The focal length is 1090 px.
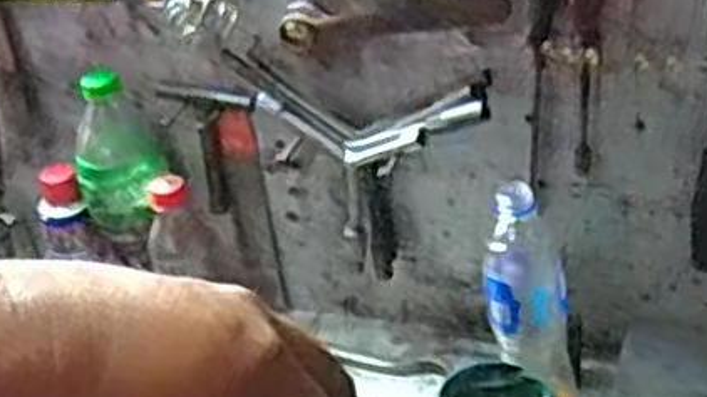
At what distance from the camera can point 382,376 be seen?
975 millimetres

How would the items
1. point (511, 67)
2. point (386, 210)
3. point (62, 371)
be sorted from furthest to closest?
1. point (386, 210)
2. point (511, 67)
3. point (62, 371)

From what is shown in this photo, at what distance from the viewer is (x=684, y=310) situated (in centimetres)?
90.9

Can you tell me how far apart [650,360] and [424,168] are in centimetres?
25.2

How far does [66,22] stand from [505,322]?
18.60 inches

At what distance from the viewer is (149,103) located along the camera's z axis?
3.251ft

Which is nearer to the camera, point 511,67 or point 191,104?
point 511,67

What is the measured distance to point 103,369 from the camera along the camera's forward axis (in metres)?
0.36

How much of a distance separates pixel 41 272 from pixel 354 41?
53.5 centimetres

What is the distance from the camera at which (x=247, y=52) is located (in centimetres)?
91.9

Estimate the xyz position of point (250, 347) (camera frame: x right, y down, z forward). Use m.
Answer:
(-0.037, 0.054, 0.397)

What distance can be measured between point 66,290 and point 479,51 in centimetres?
54.1

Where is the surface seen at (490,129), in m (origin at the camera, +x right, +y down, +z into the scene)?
(0.113, -0.057, 0.900)

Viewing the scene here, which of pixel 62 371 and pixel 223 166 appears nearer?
pixel 62 371

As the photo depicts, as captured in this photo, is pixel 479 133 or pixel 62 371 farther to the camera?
pixel 479 133

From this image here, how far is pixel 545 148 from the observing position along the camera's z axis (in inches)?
34.66

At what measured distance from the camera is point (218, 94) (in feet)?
3.18

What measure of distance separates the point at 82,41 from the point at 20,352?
2.260 ft

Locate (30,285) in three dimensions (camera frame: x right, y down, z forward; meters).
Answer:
(-0.108, 0.029, 0.367)

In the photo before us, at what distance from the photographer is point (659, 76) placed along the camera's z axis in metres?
0.82

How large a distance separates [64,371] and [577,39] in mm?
539

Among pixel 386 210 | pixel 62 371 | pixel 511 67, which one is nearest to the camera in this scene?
pixel 62 371

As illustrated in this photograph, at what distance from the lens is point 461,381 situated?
2.740 ft
